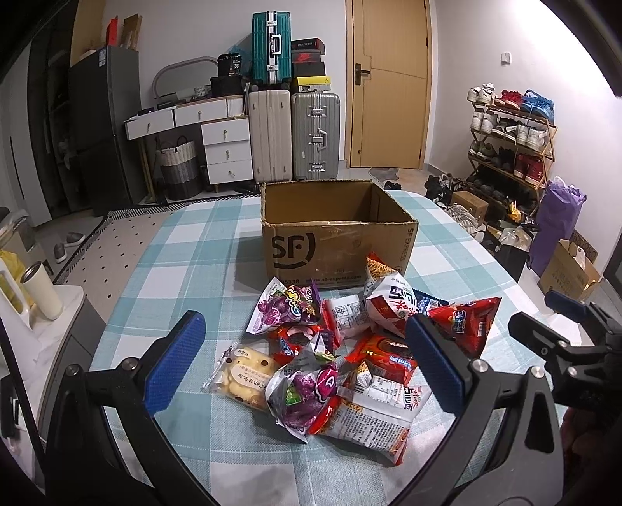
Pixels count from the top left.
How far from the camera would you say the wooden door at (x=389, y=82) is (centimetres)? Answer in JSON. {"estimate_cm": 185.6}
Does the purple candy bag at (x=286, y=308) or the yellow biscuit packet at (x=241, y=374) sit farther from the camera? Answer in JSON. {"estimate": "purple candy bag"}
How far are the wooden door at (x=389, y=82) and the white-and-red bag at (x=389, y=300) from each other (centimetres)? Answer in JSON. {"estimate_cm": 243.3}
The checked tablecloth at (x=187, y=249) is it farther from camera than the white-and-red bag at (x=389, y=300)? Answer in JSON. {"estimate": true}
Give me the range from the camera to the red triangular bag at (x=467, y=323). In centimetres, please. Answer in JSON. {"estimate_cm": 22.5}
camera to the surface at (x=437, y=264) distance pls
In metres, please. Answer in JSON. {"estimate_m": 0.390}
